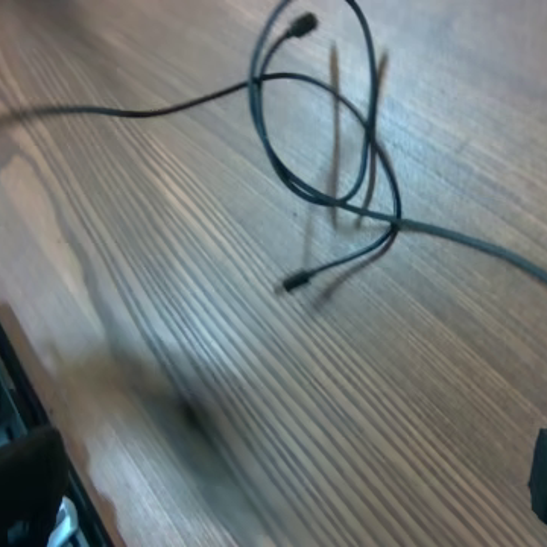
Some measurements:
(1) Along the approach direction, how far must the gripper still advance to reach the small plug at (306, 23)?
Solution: 34.0 centimetres
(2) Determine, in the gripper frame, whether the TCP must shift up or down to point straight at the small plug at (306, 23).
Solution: up
